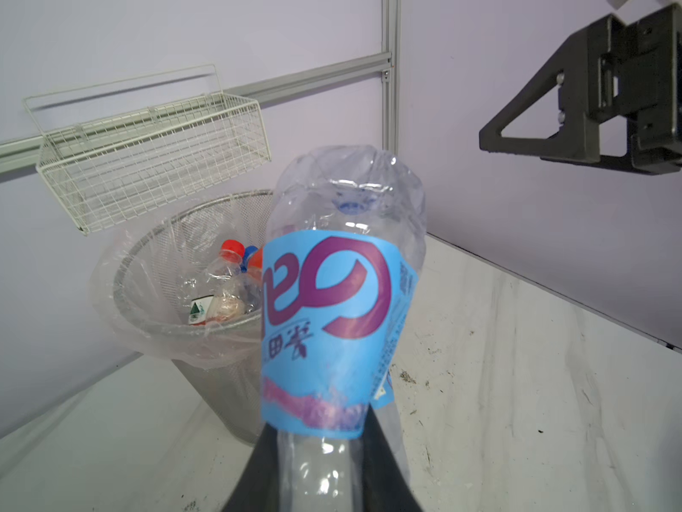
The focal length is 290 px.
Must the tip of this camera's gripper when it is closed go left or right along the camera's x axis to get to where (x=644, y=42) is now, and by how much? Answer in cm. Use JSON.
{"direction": "right", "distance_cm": 16.2}

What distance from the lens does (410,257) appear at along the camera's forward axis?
92mm

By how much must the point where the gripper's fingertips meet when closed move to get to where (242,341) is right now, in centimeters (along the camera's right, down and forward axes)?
(-8.2, 2.2, 16.1)

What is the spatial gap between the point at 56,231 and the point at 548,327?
85.6cm

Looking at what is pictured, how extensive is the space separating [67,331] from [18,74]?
1.288 feet

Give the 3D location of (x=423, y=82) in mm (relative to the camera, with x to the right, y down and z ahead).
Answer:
(196, -387, 695)

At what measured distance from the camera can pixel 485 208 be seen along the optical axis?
0.720 metres

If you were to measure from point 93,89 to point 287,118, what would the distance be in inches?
13.19

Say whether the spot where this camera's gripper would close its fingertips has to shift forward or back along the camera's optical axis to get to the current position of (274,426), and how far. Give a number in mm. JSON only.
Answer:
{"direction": "back", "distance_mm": 22}

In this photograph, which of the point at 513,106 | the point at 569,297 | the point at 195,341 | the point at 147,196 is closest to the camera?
the point at 513,106

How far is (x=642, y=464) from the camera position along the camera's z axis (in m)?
0.388

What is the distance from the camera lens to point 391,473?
66 millimetres

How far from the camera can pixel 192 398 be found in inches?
19.44

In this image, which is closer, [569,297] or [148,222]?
[148,222]

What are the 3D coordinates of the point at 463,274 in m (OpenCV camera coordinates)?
(0.275, 0.039, 0.672)

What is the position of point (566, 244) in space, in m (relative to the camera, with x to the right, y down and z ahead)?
(0.459, -0.023, 0.618)

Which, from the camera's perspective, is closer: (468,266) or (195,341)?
(195,341)

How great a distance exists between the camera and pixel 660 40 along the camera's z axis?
0.152 m

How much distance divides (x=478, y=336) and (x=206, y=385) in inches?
18.13

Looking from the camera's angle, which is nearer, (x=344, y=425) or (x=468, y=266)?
(x=344, y=425)

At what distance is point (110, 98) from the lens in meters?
0.411

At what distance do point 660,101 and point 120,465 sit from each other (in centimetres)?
67.4

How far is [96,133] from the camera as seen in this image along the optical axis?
40.3 cm

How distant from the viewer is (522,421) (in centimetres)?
43.4

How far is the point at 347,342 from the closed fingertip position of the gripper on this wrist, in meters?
0.037

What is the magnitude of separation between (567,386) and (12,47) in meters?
0.886

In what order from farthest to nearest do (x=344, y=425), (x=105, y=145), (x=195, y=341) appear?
(x=105, y=145)
(x=195, y=341)
(x=344, y=425)
